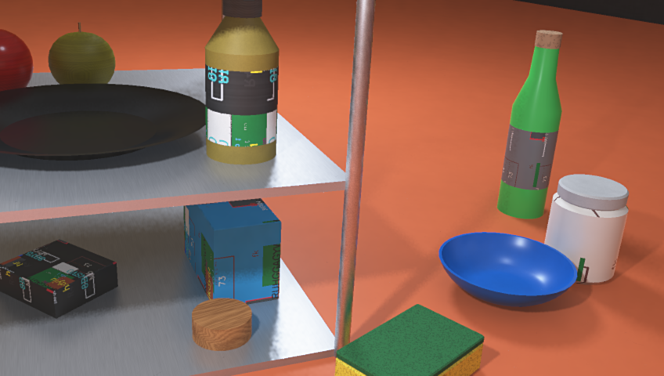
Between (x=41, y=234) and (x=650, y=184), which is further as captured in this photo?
(x=650, y=184)

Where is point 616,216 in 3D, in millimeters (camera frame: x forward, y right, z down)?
(700, 287, 29)

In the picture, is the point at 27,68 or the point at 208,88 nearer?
the point at 208,88

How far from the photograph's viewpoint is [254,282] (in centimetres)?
63.8

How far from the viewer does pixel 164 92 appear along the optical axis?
67.7cm

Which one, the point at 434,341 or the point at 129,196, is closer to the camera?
the point at 129,196

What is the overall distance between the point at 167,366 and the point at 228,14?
0.915ft

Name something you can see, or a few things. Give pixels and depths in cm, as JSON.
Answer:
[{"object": "jar", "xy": [588, 225], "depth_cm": 70.2}, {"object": "cylinder", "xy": [221, 324], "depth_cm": 57.4}]

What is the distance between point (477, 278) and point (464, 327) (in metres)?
0.148

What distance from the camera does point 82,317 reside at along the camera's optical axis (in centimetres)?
60.9

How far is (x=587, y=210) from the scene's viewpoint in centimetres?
70.2

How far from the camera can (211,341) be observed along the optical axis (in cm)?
57.1

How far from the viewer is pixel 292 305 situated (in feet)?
2.119

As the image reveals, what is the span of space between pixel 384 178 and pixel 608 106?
72.8cm

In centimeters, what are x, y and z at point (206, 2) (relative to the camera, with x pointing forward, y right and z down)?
(272.2, -49.2, -72.6)

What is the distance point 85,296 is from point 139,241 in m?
0.131

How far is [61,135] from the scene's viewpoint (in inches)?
22.93

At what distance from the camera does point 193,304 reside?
2.096 feet
